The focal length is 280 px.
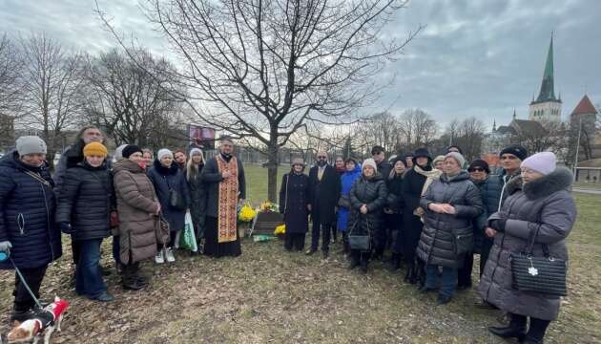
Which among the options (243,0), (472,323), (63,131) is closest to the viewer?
(472,323)

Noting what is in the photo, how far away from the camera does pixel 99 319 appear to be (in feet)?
10.2

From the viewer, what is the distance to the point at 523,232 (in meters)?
2.60

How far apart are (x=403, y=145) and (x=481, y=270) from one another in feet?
142

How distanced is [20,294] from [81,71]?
84.0 ft

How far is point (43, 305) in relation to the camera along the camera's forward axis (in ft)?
10.4

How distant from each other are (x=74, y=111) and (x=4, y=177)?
25187mm

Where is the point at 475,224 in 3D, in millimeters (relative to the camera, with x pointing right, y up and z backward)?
(2310, -686, -3668)

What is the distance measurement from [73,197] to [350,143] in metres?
4.94

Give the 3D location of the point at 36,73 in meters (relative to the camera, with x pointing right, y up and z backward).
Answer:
(-19.23, 7.20, -20.27)

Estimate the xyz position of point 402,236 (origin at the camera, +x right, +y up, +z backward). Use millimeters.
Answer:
(1612, -1022, -4410)

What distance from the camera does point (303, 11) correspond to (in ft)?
15.7

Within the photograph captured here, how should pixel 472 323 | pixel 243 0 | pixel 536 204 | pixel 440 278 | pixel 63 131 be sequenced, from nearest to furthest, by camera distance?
1. pixel 536 204
2. pixel 472 323
3. pixel 440 278
4. pixel 243 0
5. pixel 63 131

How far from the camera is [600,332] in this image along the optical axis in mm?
3205

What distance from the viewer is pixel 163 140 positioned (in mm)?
6840

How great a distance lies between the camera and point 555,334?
10.1ft

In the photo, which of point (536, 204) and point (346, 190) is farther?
point (346, 190)

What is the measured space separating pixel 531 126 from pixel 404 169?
63082 millimetres

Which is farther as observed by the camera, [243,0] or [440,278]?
[243,0]

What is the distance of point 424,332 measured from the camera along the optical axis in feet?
9.99

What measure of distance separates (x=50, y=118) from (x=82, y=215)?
993 inches

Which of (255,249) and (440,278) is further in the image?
(255,249)

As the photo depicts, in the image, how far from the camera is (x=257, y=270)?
449 centimetres
